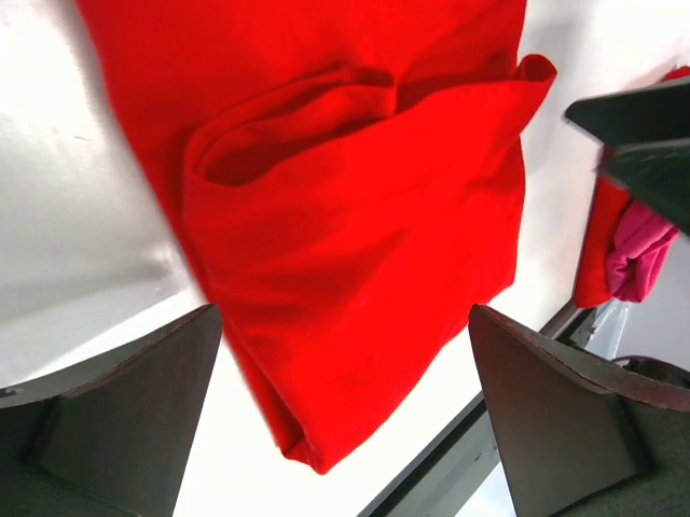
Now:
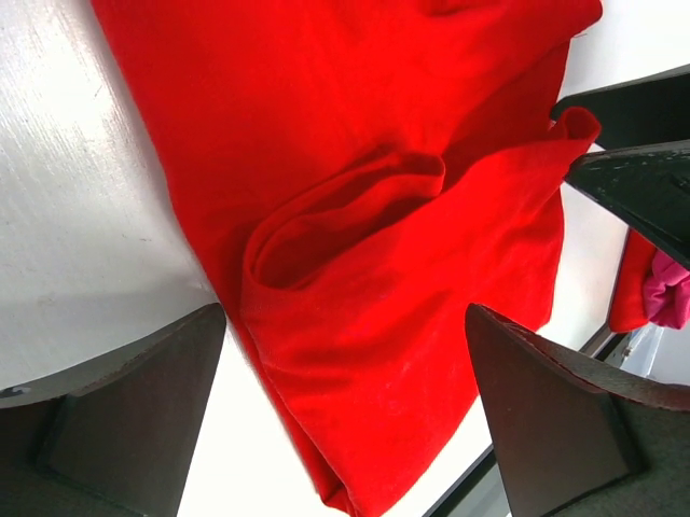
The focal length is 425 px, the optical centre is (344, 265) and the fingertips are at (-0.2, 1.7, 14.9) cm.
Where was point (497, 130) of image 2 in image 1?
[457, 69]
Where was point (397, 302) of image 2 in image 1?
[353, 231]
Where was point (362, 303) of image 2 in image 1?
[315, 226]
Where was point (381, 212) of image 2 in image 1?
[333, 129]
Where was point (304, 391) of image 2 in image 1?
[255, 317]
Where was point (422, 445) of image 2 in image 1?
[382, 393]
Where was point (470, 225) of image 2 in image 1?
[429, 161]
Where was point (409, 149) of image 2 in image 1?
[362, 64]
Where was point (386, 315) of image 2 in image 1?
[341, 244]
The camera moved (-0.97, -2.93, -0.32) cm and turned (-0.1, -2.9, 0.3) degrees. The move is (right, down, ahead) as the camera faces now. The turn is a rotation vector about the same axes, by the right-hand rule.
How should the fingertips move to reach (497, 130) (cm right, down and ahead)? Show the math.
Match in image 1: (457, 69)
Lens distortion: small
Without the rotation = (457, 69) rotated by (0.1, 2.9, -0.3) degrees = (479, 65)
Disparity in y = 65 - 130 = -65 px
Pixels from centre = 65 - 265 = -200 px
Depth = (focal length * move down - pixels from centre * move ahead) / disparity = (425 * (-2.93) - (-200) * (-0.32)) / (-65) = (-1245.25 - 64) / (-65) = -1309.25 / (-65) = 20.1 cm
Right of the camera ≈ 7.4 cm
Down from the camera ≈ -6.5 cm
Offset = (right, down, depth) - fingertips = (7.4, -6.5, 20.1) - (-0.2, 1.7, 14.9) = (7.6, -8.2, 5.2) cm
Would closing now pinch that exact spot? no
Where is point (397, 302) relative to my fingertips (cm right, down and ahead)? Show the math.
Match in image 1: (353, 231)
Lens distortion: small
Without the rotation = (353, 231) rotated by (0.1, 2.9, -0.3) degrees = (374, 230)
Disparity in y = 230 - 302 = -72 px
Pixels from centre = 230 - 265 = -35 px
Depth = (focal length * move down - pixels from centre * move ahead) / disparity = (425 * (-2.93) - (-35) * (-0.32)) / (-72) = (-1245.25 - 11.2) / (-72) = -1256.45 / (-72) = 17.5 cm
Right of the camera = (x - centre x) * depth / focal length = (397 - 344) * 17.5 / 425 = 2.2 cm
Down from the camera = (y - centre y) * depth / focal length = (302 - 265) * 17.5 / 425 = 1.5 cm
Offset = (right, down, depth) - fingertips = (2.2, 1.5, 17.5) - (-0.2, 1.7, 14.9) = (2.4, -0.2, 2.6) cm
Would closing now pinch that exact spot? no
